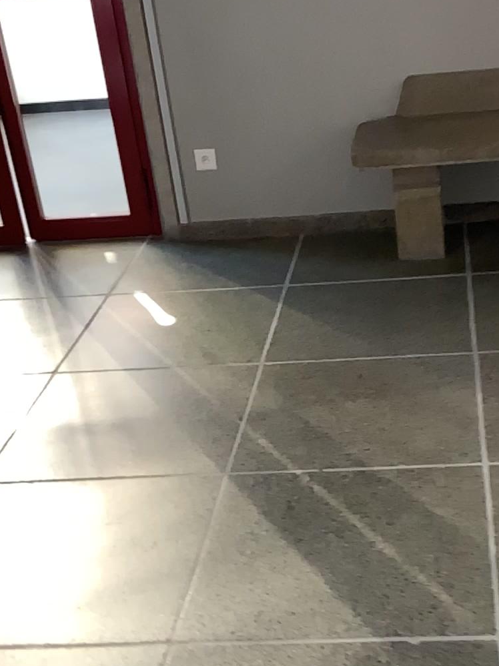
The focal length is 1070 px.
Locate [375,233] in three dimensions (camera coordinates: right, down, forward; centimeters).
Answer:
(52, -41, 440)

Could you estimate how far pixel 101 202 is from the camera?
5.09 meters

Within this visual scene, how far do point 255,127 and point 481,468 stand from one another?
7.28ft

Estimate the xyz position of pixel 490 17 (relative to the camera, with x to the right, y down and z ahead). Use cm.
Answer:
(93, -121, 415)

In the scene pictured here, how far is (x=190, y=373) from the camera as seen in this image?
3.46 m

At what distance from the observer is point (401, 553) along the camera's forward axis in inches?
95.5

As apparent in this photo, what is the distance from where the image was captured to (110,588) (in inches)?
96.5

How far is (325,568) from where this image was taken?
95.1 inches

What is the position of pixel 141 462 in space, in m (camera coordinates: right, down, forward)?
(-0.30, 0.36, 2.96)

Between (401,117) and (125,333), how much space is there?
1.42m

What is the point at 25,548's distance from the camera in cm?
265

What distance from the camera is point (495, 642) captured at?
2099 mm

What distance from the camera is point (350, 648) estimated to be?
216cm

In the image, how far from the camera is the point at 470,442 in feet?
9.29
